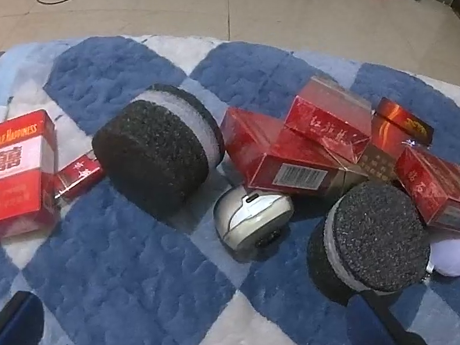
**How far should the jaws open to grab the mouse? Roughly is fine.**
About 4 cm.

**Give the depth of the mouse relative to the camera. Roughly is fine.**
Looks like 18 cm.

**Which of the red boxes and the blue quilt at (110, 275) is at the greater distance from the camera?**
The blue quilt.

